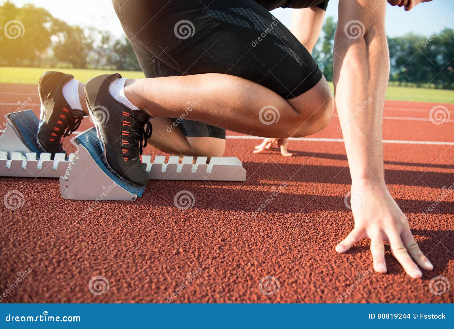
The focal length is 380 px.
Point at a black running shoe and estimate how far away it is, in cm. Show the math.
Position in the image: (118, 130)
Edge pixels: (96, 77), (142, 185)
Size in pixels = √((142 − 96)² + (185 − 77)²) = 117 px
True size ≈ 27.0 cm
Distance from the camera = focal length × true size ÷ size in pixels = 380 × 27.0 ÷ 117 = 87.7 cm
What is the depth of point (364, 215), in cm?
72.4
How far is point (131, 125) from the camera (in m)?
0.893
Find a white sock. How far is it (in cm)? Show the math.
Position in the image: (120, 93)
Edge pixels: (113, 81), (130, 109)
Size in pixels = √((130 − 113)² + (109 − 81)²) = 33 px
True size ≈ 7.5 cm
Distance from the camera = focal length × true size ÷ size in pixels = 380 × 7.5 ÷ 33 = 86.4 cm
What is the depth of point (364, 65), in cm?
76.2
